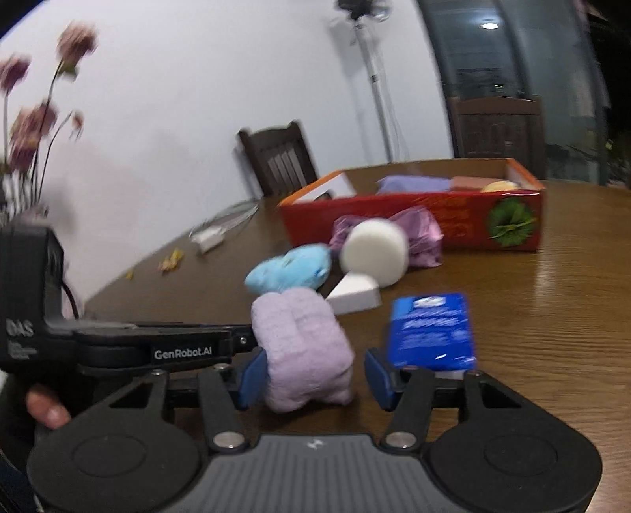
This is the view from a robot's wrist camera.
> How far into the scene is the point at (448,294), counting from the camera? Measure in mm.
about 200 mm
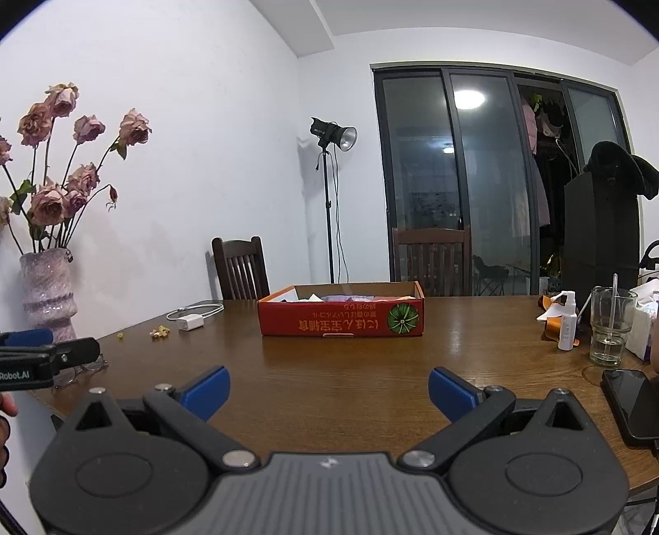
> How far into the scene is the point at (121,192), counting from the camera? Measure in mm.
about 697 mm
